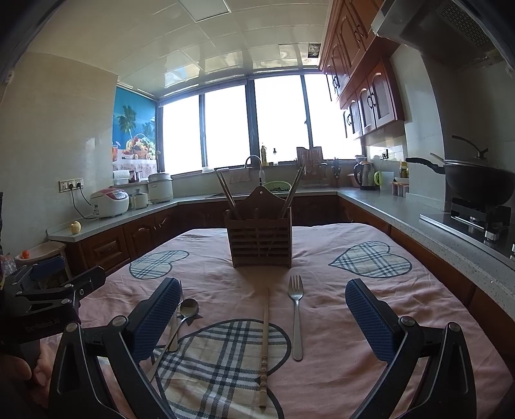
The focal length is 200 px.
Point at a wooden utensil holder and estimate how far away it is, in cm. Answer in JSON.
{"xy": [258, 242], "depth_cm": 44.3}
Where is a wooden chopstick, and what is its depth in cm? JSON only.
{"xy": [263, 375], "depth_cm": 16.9}
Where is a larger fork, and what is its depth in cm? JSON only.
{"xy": [295, 290], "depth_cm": 34.2}
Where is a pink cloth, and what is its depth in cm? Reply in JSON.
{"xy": [338, 370], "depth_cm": 16.3}
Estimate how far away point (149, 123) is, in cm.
209.1
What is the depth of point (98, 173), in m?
1.281
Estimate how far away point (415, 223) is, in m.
0.482
